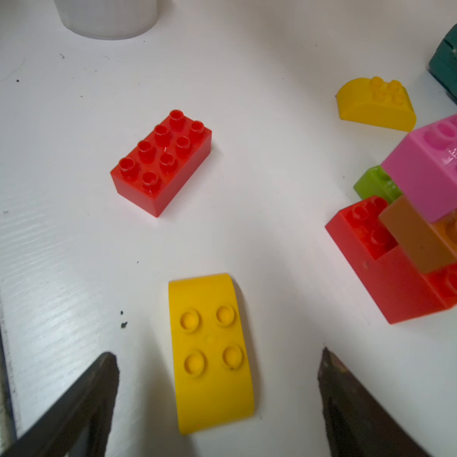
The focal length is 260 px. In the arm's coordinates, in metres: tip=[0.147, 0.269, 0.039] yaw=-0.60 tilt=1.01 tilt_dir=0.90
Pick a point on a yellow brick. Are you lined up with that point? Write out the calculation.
Yellow brick: at (213, 379)
Spot straight below the gripper: (215, 372)
Offset right in the image ≈ -0.001 m
Offset up in the image ≈ -0.002 m
Image right, in the arm's axes = (cos(yaw), sin(yaw)) = (cos(-0.60), sin(-0.60)) = (0.825, -0.565)
Image up, in the arm's axes = (-sin(yaw), cos(yaw)) = (0.565, 0.825)
Move = offset right * image right + offset up * image up = -0.001 * (0.825, -0.565) + (-0.002) * (0.565, 0.825) = (-0.002, -0.001) m
New position = tip + move = (0.147, 0.269) + (-0.002, -0.001) = (0.145, 0.268) m
Distance to move = sqrt((-0.002)^2 + (-0.001)^2) = 0.002 m
Lined up (within 0.02 m)? 0.002 < 0.02, so yes
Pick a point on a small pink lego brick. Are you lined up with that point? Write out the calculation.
Small pink lego brick: at (446, 164)
Spot straight below the gripper: (215, 372)
Offset right in the image ≈ 0.079 m
Offset up in the image ≈ 0.063 m
Image right, in the arm's axes = (cos(yaw), sin(yaw)) = (cos(-0.60), sin(-0.60)) = (0.825, -0.565)
Image up, in the arm's axes = (-sin(yaw), cos(yaw)) = (0.565, 0.825)
Move = offset right * image right + offset up * image up = 0.079 * (0.825, -0.565) + 0.063 * (0.565, 0.825) = (0.101, 0.007) m
New position = tip + move = (0.147, 0.269) + (0.101, 0.007) = (0.248, 0.276) m
Distance to move = sqrt(0.101^2 + 0.007^2) = 0.101 m
Lined up (within 0.02 m)? 0.101 >= 0.02, so no
